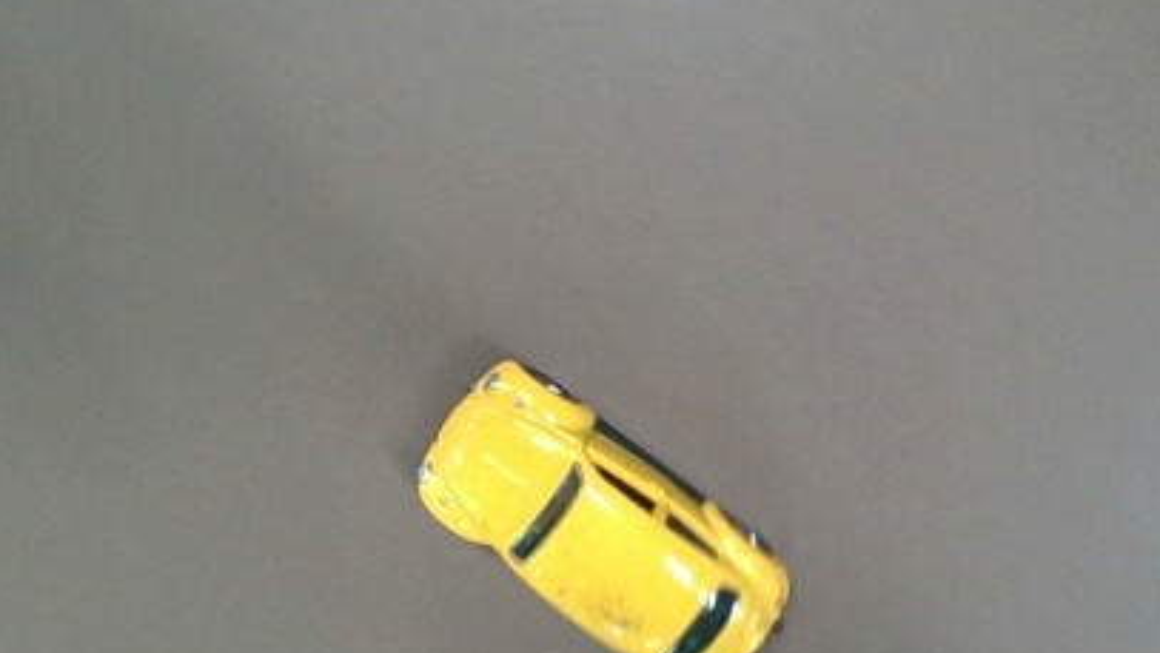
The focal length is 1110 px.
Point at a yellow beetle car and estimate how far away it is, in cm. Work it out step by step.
Position in the image: (531, 477)
Opposite edges: (449, 416), (760, 648)
Size in the image = sqrt((760 - 449)^2 + (648 - 416)^2) = 388 px
True size: about 10.4 cm
Depth = focal length * true size / size in the image = 1110 * 10.4 / 388 = 29.8 cm
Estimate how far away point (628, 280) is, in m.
0.310
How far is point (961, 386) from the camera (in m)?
0.309
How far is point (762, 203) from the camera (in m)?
0.307
